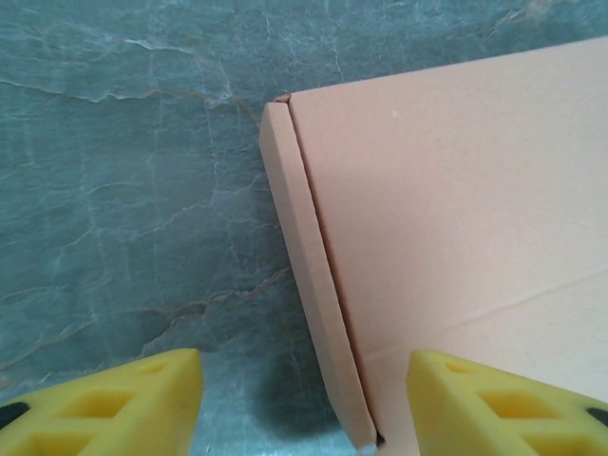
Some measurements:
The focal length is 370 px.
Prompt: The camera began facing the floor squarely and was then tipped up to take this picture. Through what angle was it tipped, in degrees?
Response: 13

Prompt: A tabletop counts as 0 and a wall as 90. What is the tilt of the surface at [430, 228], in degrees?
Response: 16

